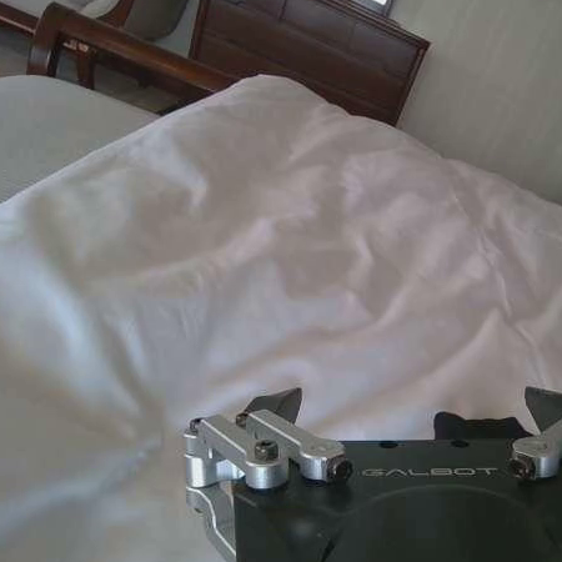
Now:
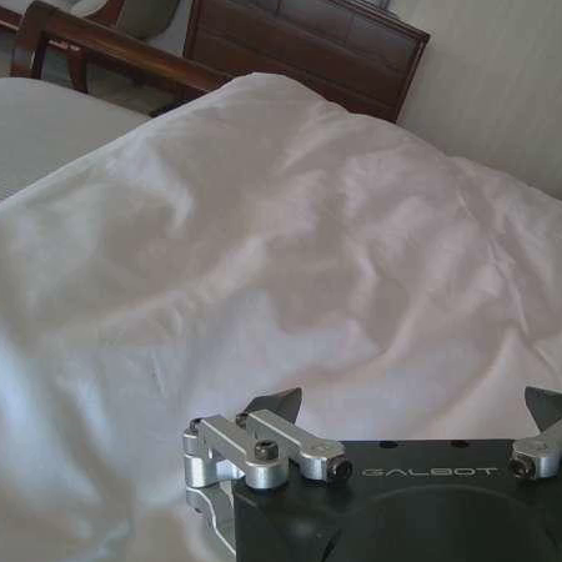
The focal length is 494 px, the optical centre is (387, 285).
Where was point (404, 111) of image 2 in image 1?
[403, 115]
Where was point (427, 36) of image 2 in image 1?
[427, 44]
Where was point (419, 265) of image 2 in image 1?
[411, 251]
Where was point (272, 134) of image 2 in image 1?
[278, 131]
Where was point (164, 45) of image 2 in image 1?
[171, 46]
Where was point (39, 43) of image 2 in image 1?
[55, 42]
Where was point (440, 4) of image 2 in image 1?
[440, 12]
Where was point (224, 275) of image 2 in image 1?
[237, 248]
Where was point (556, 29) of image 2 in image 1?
[553, 39]
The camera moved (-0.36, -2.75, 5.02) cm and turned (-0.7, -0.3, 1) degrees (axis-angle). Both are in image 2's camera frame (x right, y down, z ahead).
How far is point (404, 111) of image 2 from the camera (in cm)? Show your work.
Same point in image 1: (403, 115)
Lens distortion: small
Without the rotation = (403, 115) rotated by (0.7, 0.3, -1) degrees = (403, 108)
Parallax in y = 108 - 111 = -3 px, too small to triangulate
Estimated depth: about 318.3 cm
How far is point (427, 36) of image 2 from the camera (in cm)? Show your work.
Same point in image 1: (427, 44)
Lens distortion: small
Without the rotation = (427, 44) rotated by (0.7, 0.3, -1) degrees = (426, 36)
Parallax in x = 426 - 427 = -1 px, too small to triangulate
Estimated depth: about 254.2 cm
